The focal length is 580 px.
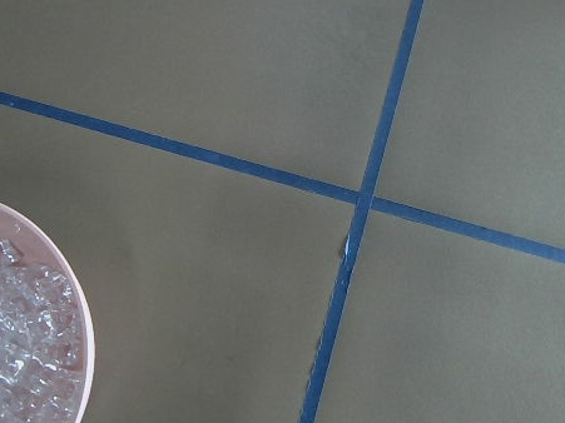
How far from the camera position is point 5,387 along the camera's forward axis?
0.36 m

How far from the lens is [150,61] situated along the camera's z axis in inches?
18.15

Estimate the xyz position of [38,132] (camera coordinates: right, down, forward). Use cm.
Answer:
(-19.3, -6.3, 44.5)

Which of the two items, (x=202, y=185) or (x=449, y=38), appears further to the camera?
(x=449, y=38)

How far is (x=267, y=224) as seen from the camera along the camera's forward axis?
0.43 m

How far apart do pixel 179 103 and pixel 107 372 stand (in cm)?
21.0

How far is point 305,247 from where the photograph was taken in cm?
43.2

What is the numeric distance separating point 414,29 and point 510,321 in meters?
0.24

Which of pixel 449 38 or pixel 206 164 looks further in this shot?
pixel 449 38

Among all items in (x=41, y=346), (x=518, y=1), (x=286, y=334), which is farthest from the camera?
(x=518, y=1)

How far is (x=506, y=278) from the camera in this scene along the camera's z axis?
16.99 inches

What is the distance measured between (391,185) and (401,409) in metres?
0.16

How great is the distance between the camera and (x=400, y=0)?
479 millimetres

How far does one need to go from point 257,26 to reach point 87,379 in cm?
30.1

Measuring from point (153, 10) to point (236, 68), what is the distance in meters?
0.09

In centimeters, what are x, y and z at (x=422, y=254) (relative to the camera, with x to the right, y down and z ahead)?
(10.2, 3.1, 43.3)

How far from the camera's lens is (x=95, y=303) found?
0.42 m

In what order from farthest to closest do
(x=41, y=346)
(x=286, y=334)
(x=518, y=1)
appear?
(x=518, y=1) → (x=286, y=334) → (x=41, y=346)

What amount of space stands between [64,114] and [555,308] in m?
0.40

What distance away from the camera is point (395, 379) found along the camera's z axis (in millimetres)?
414

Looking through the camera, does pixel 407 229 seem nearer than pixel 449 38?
Yes

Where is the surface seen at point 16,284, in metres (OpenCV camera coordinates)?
(-0.177, 0.049, 0.378)

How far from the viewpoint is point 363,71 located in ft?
1.52
